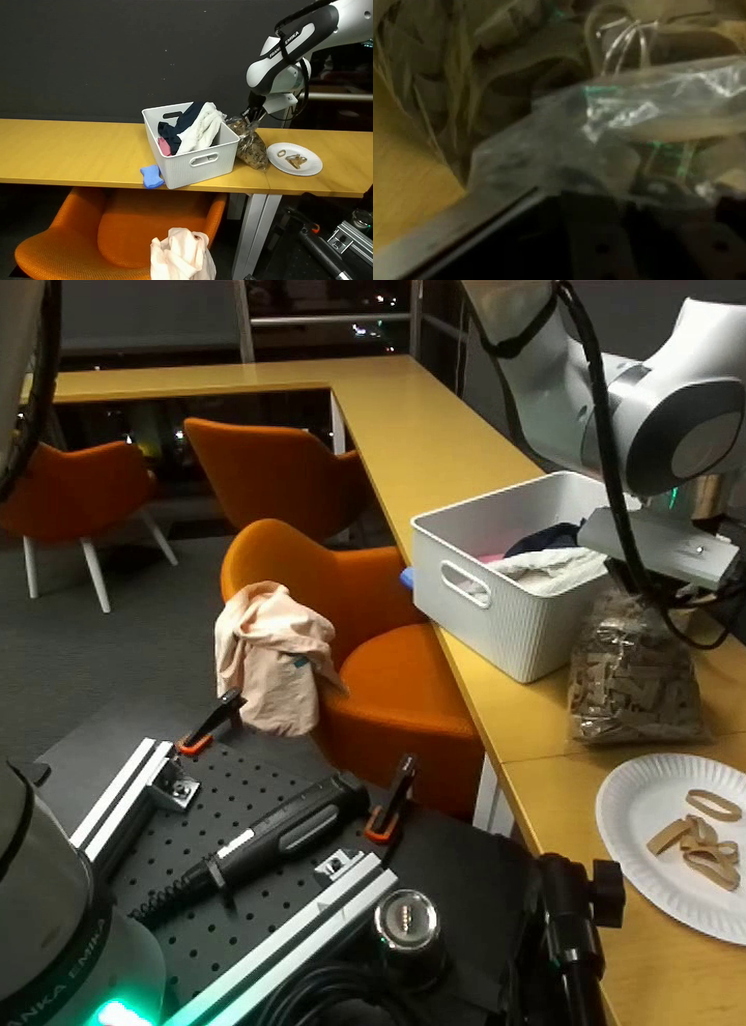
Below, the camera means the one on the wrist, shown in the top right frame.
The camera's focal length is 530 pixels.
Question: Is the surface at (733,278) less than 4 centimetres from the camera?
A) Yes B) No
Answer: B)

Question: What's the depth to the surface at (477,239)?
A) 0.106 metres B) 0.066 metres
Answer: A)

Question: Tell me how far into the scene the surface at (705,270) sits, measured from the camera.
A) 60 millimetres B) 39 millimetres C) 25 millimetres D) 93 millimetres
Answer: D)

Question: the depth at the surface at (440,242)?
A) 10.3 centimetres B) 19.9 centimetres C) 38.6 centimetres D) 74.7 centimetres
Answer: A)

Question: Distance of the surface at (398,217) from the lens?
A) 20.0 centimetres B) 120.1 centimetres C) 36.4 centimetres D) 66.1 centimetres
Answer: C)

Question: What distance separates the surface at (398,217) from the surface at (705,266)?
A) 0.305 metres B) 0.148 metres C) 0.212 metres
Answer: A)

